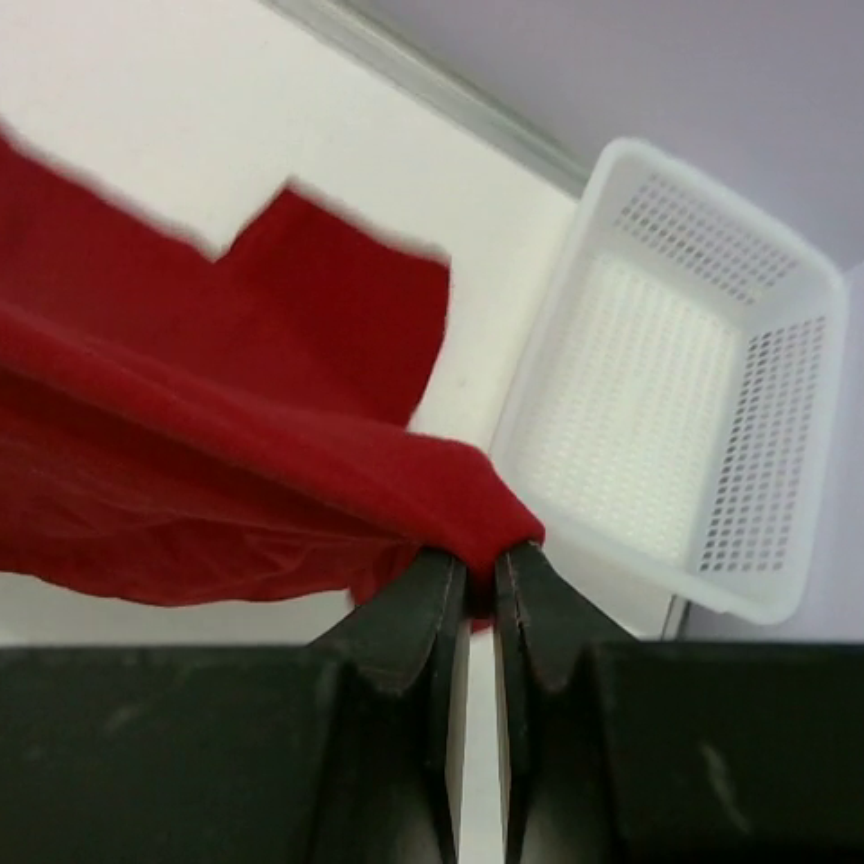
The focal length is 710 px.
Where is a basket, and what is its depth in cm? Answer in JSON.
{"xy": [665, 427], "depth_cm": 64.8}
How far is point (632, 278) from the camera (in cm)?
68.6
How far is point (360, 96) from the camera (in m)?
0.636
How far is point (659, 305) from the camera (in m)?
0.688
